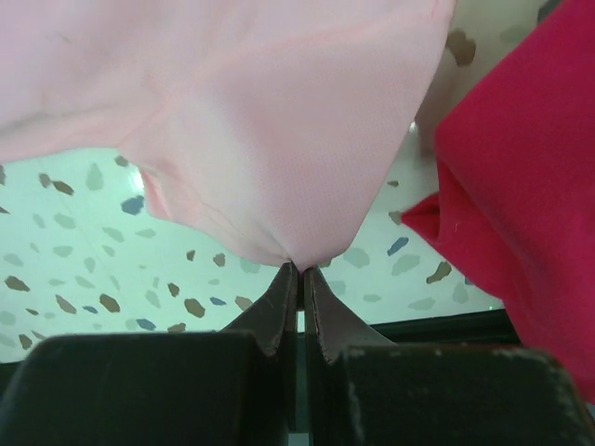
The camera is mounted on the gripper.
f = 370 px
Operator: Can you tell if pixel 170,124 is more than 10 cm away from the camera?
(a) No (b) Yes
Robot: b
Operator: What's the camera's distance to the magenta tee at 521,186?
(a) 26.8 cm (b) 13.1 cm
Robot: b
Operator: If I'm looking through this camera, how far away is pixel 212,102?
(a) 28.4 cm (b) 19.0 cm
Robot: b
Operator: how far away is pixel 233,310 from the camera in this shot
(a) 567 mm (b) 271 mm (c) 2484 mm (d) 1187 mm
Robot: b
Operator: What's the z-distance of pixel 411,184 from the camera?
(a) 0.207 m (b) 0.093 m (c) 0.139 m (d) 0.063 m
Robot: a
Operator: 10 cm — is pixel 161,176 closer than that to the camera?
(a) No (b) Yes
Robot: a
